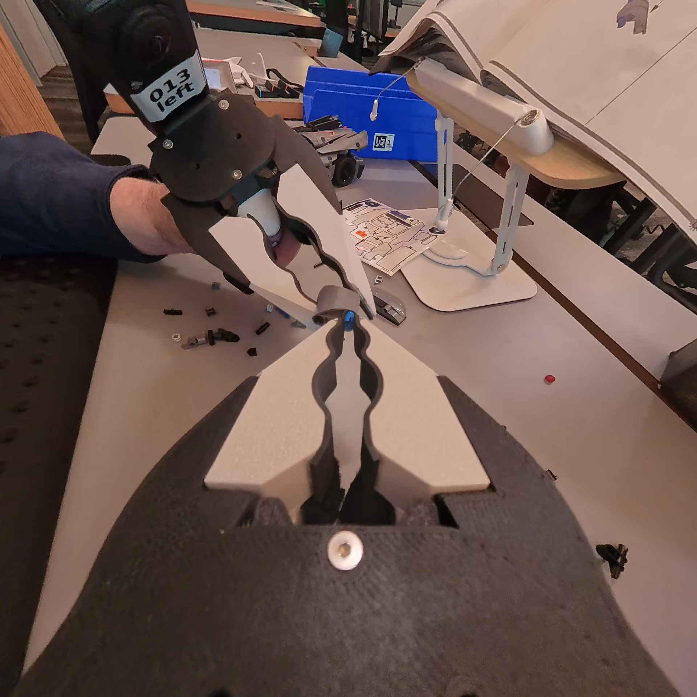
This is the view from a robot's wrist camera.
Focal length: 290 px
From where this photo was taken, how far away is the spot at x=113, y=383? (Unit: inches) 10
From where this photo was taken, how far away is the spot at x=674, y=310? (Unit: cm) 38
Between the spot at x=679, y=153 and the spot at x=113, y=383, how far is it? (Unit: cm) 42
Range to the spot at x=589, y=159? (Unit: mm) 198
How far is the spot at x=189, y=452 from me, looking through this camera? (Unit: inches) 3
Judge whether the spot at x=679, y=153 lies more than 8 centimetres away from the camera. Yep
